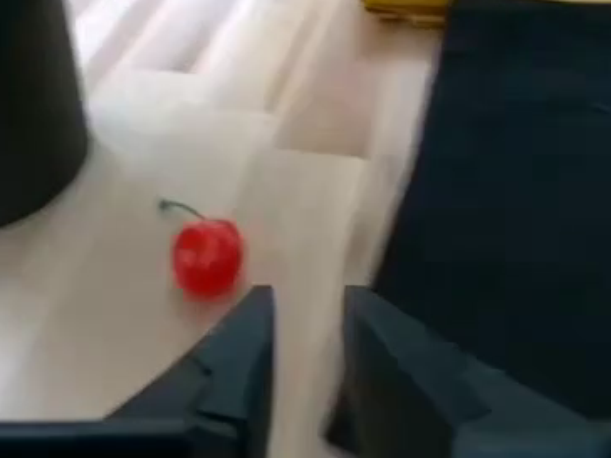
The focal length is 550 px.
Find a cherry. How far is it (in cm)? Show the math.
Pixel: (208, 255)
Endpoints: (200, 215), (216, 303)
Size in pixels = √((216 − 200)² + (303 − 215)²) = 89 px
Physical size ≈ 2.9 cm
Depth = focal length × physical size / size in pixels = 550 × 2.9 / 89 = 17.9 cm
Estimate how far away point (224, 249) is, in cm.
16.6
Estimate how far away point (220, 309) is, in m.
0.173
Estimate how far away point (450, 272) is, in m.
0.166
